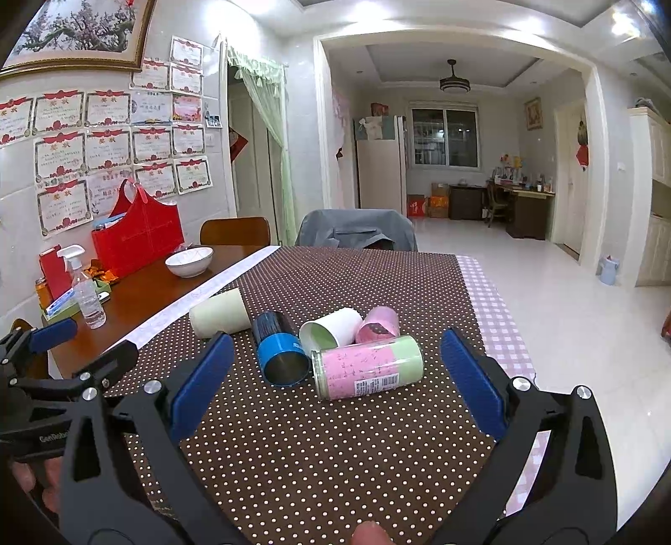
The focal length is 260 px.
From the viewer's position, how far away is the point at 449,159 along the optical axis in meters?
4.334

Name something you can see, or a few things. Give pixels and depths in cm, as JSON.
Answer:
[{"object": "pink cup", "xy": [380, 325], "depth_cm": 35.4}, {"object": "blue cup", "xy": [279, 350], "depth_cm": 30.2}, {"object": "white cup", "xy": [331, 329], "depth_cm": 34.2}, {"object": "dotted cloth", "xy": [315, 440], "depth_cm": 23.6}]

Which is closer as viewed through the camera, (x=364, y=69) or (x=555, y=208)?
(x=555, y=208)

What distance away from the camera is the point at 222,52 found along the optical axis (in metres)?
1.254

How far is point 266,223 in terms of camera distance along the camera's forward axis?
1.097 meters

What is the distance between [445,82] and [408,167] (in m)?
1.988

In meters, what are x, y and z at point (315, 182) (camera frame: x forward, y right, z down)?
(2.434, -0.201, -0.751)

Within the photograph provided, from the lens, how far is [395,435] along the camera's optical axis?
0.769ft

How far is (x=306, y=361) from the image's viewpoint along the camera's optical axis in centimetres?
32.0

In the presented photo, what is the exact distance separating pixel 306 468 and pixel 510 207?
4161 mm

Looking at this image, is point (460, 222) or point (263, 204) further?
point (460, 222)

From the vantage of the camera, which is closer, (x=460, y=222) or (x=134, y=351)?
(x=134, y=351)

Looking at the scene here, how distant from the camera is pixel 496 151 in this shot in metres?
3.920

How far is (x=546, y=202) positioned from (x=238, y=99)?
416.2cm

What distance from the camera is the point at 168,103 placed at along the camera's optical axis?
0.993 meters

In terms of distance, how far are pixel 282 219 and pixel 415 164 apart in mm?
3198

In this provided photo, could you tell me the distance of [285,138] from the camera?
2.292 metres

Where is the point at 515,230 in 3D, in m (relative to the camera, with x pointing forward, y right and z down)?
(3.091, 2.585, -0.424)
